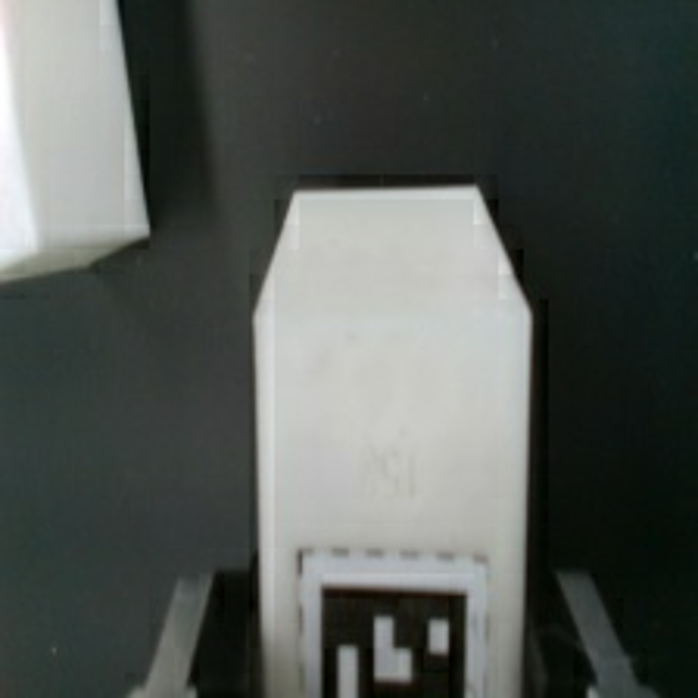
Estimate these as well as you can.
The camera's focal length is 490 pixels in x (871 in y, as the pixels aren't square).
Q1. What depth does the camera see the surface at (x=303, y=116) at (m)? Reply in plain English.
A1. In camera coordinates, the surface at (x=303, y=116) has a depth of 0.100 m.

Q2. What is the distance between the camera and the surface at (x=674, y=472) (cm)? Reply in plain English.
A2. The camera sees the surface at (x=674, y=472) at a depth of 8.6 cm.

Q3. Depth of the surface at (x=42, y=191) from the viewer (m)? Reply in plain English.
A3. Looking through the camera, the surface at (x=42, y=191) is about 0.086 m away.

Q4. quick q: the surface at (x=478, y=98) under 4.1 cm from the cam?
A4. No

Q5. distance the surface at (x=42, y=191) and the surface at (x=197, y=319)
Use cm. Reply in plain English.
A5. From the surface at (x=42, y=191) to the surface at (x=197, y=319) it is 3.4 cm.

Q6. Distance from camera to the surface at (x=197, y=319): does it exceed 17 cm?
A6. No

